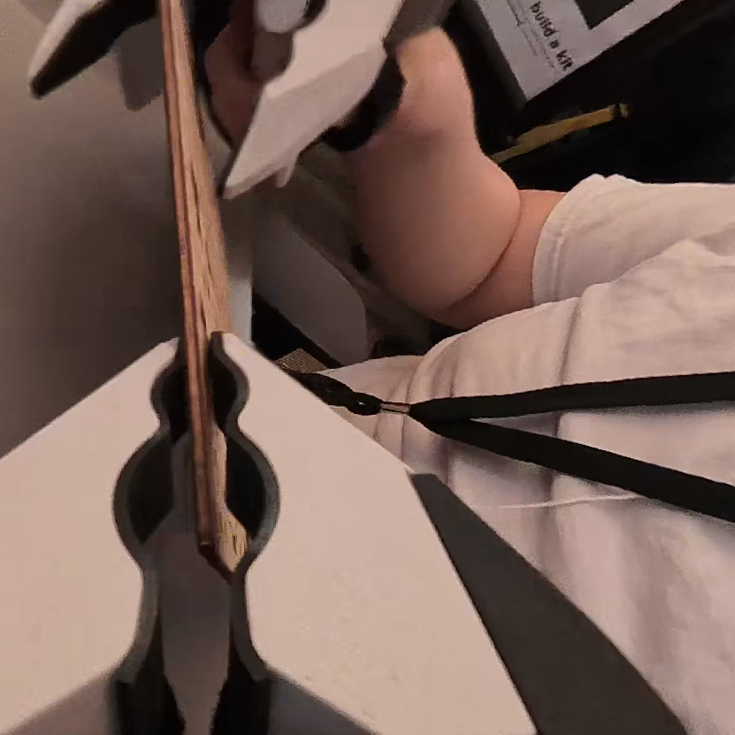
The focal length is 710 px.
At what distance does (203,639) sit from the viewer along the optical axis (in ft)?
0.813

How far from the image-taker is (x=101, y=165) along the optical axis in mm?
278

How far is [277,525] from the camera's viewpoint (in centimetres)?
8.6

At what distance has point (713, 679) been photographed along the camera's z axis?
29.3cm

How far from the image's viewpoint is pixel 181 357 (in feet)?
0.392

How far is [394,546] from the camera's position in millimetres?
86

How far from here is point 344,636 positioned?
0.241 feet

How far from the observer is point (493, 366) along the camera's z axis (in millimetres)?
414
